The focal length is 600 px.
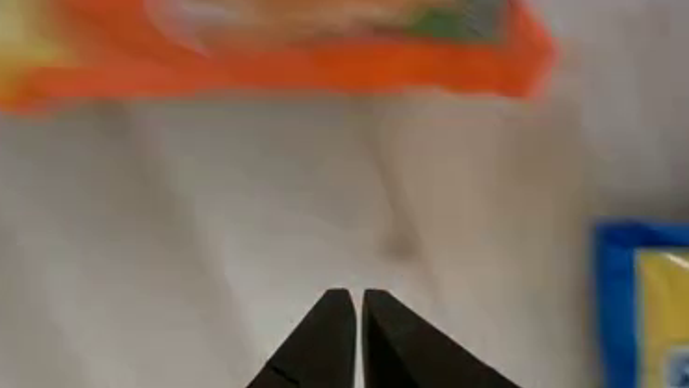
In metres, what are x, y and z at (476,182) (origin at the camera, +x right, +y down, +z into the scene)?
(0.033, -0.003, 0.154)

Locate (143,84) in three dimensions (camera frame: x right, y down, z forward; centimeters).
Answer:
(-4.2, -2.3, 12.7)

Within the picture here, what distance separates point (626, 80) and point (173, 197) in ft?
0.38

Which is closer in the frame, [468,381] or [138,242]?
[468,381]

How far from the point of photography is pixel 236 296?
0.522 ft

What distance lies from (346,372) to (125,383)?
113mm

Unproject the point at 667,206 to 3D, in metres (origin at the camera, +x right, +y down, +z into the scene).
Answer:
(0.080, 0.003, 0.154)

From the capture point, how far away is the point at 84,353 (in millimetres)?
162

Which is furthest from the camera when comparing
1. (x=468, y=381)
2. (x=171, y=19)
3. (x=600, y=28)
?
(x=600, y=28)

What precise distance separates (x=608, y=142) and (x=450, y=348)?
0.307 ft

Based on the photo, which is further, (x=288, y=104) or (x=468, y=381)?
(x=288, y=104)

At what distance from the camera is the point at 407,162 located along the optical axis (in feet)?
0.50

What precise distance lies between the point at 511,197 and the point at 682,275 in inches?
1.63

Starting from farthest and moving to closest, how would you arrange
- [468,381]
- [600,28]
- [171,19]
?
[600,28] → [171,19] → [468,381]

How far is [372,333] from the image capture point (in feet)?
0.29

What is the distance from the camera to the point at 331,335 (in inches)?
3.33

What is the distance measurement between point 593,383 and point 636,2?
0.10 m

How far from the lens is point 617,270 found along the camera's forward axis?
0.454 ft

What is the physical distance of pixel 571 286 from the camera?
15.8 centimetres

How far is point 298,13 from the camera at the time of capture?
122 millimetres

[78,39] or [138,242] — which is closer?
[78,39]

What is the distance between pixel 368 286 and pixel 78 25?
9.2 cm

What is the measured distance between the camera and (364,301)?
0.10 m
